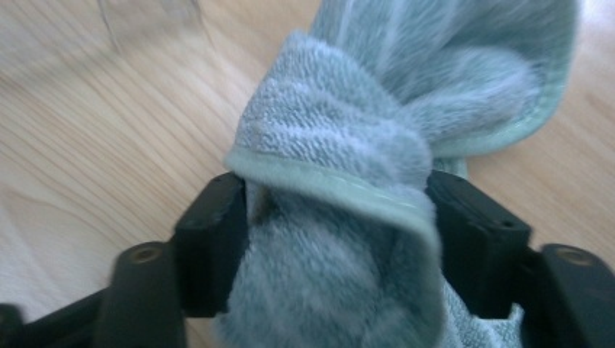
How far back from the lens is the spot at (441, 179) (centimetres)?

9.0 centimetres.

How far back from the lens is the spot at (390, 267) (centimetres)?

8.3 centimetres.

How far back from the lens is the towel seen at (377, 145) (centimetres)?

8.0 centimetres.

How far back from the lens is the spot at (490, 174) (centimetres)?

15.3 centimetres.

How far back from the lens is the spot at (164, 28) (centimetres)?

16.0 centimetres.

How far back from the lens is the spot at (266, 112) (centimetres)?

8.6 centimetres.

